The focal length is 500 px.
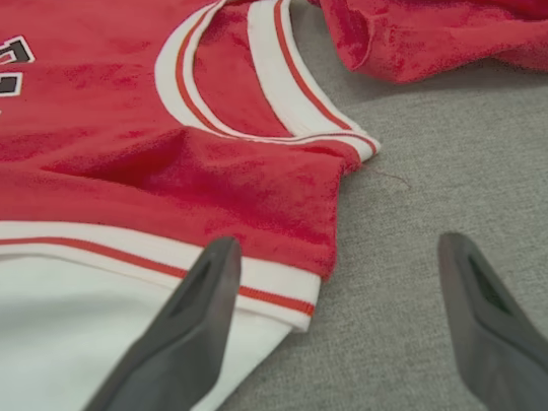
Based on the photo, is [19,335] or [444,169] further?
[444,169]

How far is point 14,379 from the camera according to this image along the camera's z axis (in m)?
0.152

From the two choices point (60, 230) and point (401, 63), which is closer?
point (60, 230)

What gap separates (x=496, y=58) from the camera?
20.6 centimetres

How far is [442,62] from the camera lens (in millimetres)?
206

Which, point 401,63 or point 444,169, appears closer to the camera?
point 444,169

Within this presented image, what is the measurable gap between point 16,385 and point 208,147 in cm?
9.3

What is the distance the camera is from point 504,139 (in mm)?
191

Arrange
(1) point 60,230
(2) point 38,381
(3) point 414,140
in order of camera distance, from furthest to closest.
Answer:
1. (3) point 414,140
2. (1) point 60,230
3. (2) point 38,381

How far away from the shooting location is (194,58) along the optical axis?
0.826ft

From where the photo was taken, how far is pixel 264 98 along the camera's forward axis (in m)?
0.225

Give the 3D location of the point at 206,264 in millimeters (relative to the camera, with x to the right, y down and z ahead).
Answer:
(-13, 11, 97)

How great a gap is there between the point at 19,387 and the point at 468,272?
5.20 inches

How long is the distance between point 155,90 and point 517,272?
169 mm

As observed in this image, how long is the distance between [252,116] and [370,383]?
0.406ft

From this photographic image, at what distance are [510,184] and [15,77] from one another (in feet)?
0.726

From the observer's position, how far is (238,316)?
0.495 feet

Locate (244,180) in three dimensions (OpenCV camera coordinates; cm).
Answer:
(-1.0, -0.8, 16.7)

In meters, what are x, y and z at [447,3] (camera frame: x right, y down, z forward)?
(0.075, -0.088, 0.212)

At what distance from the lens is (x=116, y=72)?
24.2 centimetres

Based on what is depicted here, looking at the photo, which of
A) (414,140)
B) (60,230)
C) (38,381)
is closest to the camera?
(38,381)

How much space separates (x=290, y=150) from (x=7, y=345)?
0.350 ft

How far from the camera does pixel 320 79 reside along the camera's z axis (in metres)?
0.235
